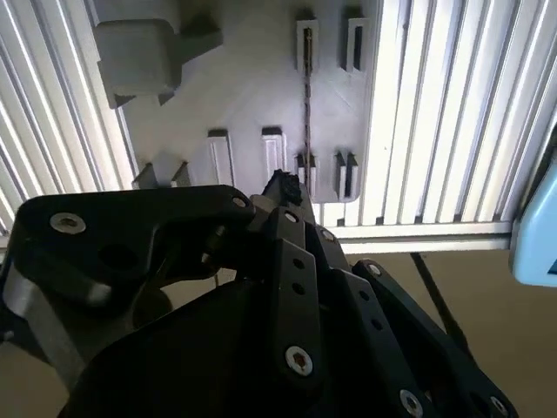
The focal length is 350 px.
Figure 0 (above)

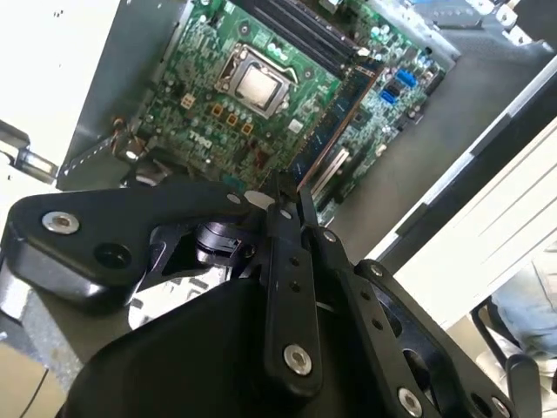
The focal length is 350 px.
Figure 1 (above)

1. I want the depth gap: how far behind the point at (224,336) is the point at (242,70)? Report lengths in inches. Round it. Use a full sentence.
Subtracting the depth of the point at (224,336) from that of the point at (242,70) gives 11 in.
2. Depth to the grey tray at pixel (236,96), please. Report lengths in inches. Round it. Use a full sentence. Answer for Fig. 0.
The estimated depth of the grey tray at pixel (236,96) from the camera is 11 in.
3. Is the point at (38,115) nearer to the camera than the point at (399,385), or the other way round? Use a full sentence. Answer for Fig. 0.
Between the point at (399,385) and the point at (38,115), the one that comes first in depth is the point at (399,385).
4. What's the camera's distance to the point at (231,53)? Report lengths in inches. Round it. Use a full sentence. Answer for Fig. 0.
The point at (231,53) has a depth from the camera of 11 in.
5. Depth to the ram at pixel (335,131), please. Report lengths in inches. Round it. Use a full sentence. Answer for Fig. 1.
The depth of the ram at pixel (335,131) is 6 in.
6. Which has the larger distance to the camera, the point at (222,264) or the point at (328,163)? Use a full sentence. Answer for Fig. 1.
Between the point at (222,264) and the point at (328,163), the greater distance from the camera belongs to the point at (328,163).
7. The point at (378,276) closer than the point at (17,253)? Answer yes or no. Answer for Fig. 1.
no
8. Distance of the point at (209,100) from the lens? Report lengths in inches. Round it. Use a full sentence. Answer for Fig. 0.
The camera sees the point at (209,100) at a depth of 11 in.
